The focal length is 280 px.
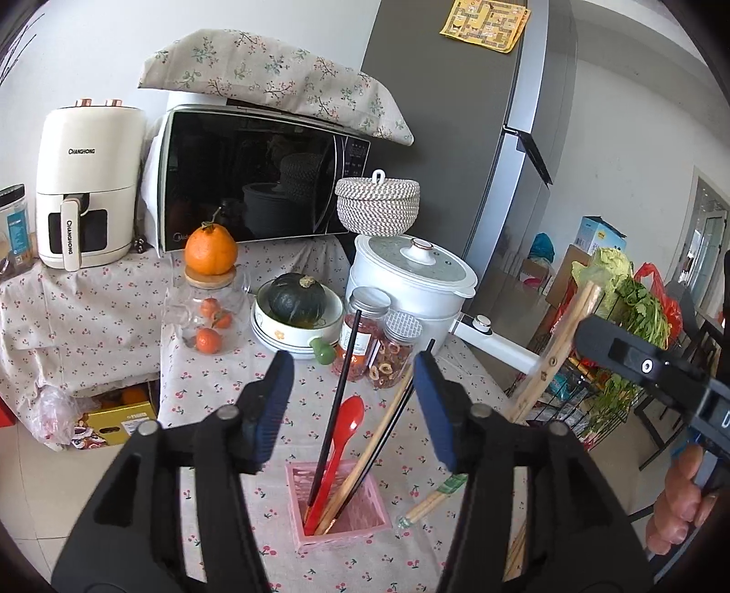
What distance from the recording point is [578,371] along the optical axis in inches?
16.74

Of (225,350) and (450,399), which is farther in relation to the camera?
(225,350)

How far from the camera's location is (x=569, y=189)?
6.635ft

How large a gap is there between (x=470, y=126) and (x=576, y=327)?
0.689 m

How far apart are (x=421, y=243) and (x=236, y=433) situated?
0.462 metres

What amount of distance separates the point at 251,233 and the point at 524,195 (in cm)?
72.1

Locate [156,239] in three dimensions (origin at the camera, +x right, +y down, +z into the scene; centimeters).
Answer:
(-37.7, -9.2, 43.8)

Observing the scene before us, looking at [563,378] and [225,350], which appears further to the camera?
[563,378]

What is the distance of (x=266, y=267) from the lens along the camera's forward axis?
0.626 metres

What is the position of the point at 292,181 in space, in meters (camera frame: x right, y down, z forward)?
(-0.122, -0.214, 0.532)

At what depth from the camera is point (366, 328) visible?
1.288ft

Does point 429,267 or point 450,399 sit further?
point 429,267

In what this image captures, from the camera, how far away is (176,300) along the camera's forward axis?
1.177 feet

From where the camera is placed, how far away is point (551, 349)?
103mm

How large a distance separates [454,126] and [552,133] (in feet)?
1.372

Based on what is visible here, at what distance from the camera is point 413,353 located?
479 mm

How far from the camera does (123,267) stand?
15.54 inches
